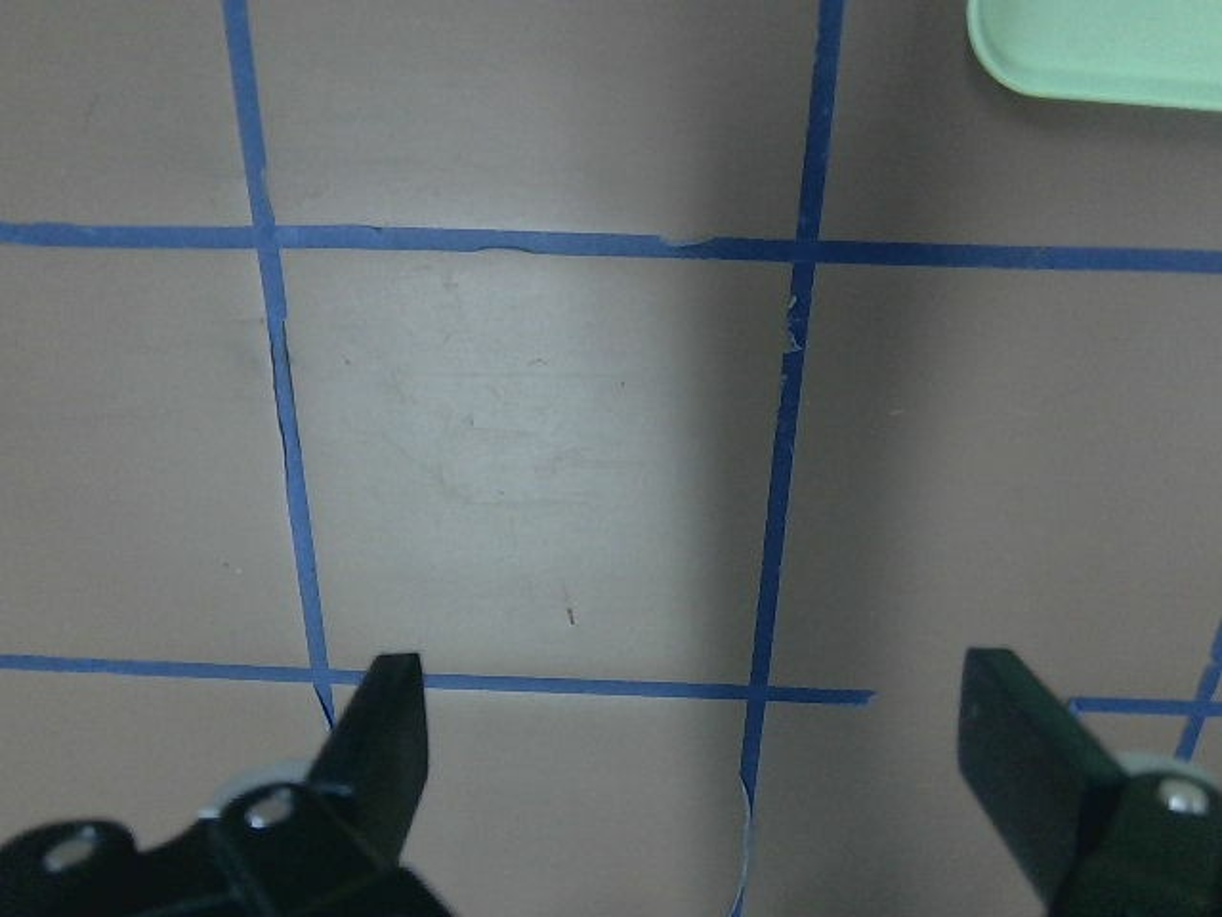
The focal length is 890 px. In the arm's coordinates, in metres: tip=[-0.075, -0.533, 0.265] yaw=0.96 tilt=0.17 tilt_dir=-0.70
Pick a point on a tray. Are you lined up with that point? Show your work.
Tray: at (1098, 50)
Where the gripper would land: (672, 327)
Offset right in the picture: about 0.172 m
Offset up in the picture: about 0.113 m
Picture right, in the arm's axes = (cos(yaw), sin(yaw)) = (cos(0.96), sin(0.96)) = (0.574, 0.819)
Picture up, in the arm's axes = (-sin(yaw), cos(yaw)) = (-0.819, 0.574)
Move = offset right * picture right + offset up * picture up = 0.172 * (0.574, 0.819) + 0.113 * (-0.819, 0.574) = (0.006, 0.206) m
New position = tip + move = (-0.075, -0.533) + (0.006, 0.206) = (-0.069, -0.327) m
Length of the move = sqrt(0.006^2 + 0.206^2) = 0.206 m
Lined up (within 0.02 m)? 0.206 >= 0.02, so no
